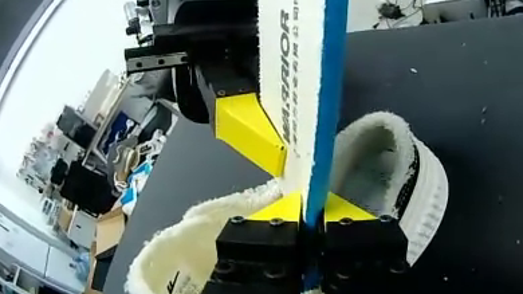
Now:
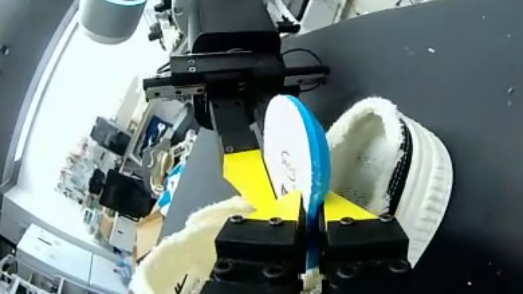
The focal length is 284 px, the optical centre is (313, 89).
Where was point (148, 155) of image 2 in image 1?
[114, 150]
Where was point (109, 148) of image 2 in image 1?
[74, 139]
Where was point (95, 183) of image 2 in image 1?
[57, 173]
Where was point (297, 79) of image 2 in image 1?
moved
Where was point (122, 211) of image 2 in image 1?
[82, 205]
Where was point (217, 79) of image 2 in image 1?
moved
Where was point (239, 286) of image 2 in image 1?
on the gripper
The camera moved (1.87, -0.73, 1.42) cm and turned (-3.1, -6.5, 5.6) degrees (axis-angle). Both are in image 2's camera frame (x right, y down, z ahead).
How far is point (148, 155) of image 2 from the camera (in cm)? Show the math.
In image 1: (114, 150)
Lens distortion: too large to triangulate
Depth by eye: about 131.4 cm
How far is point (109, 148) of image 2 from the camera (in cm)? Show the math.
In image 1: (74, 139)
Lens distortion: too large to triangulate
Depth by eye: about 344.8 cm
